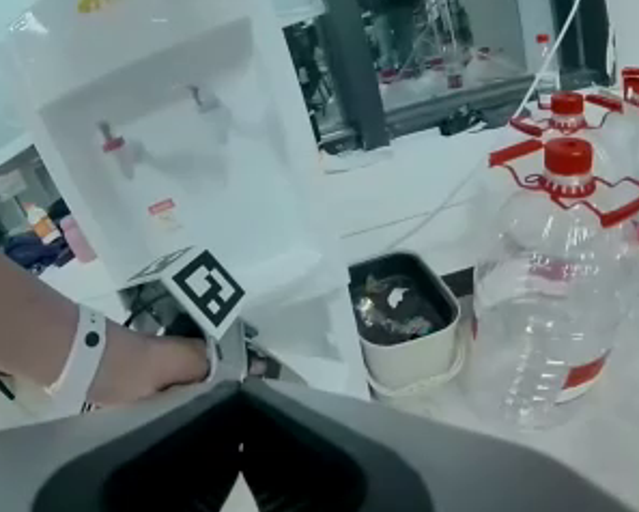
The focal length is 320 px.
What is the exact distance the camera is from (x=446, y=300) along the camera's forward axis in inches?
24.85

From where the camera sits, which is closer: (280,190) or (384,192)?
(280,190)

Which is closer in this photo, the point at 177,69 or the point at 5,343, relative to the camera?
the point at 5,343

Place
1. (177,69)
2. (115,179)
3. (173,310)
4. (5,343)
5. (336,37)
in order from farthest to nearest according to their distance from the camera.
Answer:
1. (336,37)
2. (115,179)
3. (177,69)
4. (173,310)
5. (5,343)

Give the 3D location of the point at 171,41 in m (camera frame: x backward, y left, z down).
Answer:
(-0.242, 0.130, -0.200)

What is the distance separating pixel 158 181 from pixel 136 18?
0.592 feet

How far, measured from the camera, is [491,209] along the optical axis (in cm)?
75.6

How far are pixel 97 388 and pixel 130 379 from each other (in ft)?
0.081

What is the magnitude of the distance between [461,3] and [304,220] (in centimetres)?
106.0

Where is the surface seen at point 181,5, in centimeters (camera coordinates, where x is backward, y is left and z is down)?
(-22.7, 11.5, -22.9)

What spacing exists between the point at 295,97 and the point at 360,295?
20.57 inches

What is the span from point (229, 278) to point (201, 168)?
0.508 ft

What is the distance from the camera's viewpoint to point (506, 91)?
3.112 ft

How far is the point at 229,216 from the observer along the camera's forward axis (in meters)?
0.382

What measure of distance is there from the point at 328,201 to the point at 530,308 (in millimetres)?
321

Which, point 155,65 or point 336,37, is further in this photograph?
point 336,37

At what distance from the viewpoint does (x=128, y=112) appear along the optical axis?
28.1 centimetres

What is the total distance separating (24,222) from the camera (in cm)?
103.7

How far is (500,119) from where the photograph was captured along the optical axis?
0.851 metres

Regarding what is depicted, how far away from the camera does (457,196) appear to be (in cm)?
73.9

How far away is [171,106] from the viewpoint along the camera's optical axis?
29.4 centimetres

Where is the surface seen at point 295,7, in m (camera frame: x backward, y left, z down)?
(-0.750, 0.034, -0.676)

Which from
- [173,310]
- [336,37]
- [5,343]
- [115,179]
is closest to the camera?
[5,343]
